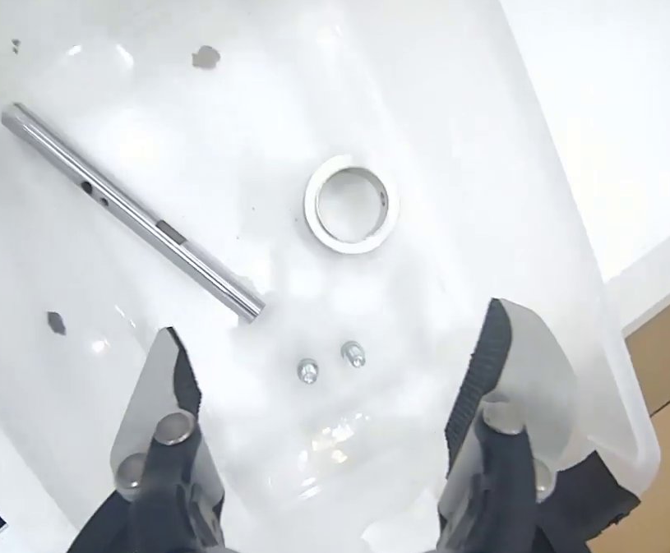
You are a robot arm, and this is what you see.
Estimate the camera's range to the surface at <461, 109>.
(A) 0.11 metres
(B) 0.08 metres
(C) 0.23 metres
(D) 0.16 metres
(C) 0.23 metres

Camera distance of the surface at <224, 256>?
(A) 0.22 metres
(B) 0.38 metres
(C) 0.13 metres
(A) 0.22 metres

The thin metal rod near <131, 214> — depth?
(A) 0.11 metres
(B) 0.21 metres
(B) 0.21 metres

Can you tell me whether the surface at <593, 129> or the surface at <528, 504> is closer to the camera?
(A) the surface at <528, 504>
(B) the surface at <593, 129>
(A) the surface at <528, 504>

How far back from the lens is the surface at <392, 255>?
(A) 0.14 metres
(B) 0.23 metres
(C) 0.41 metres
(B) 0.23 metres

